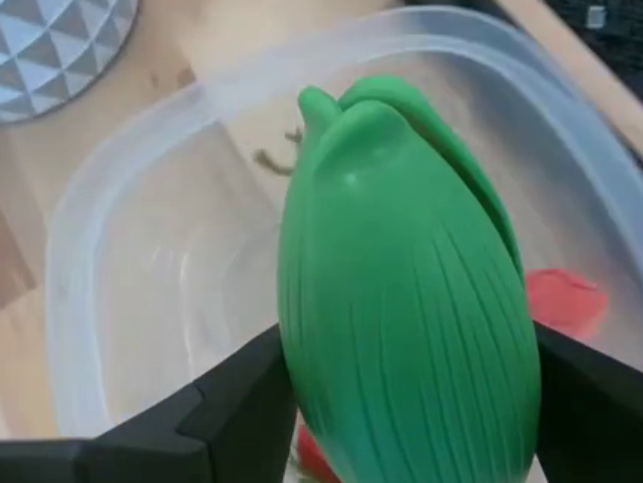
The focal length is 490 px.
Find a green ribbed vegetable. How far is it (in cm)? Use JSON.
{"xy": [405, 294], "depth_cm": 7.1}
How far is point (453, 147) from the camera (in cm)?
7.9
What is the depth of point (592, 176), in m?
0.142
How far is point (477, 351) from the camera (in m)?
0.072
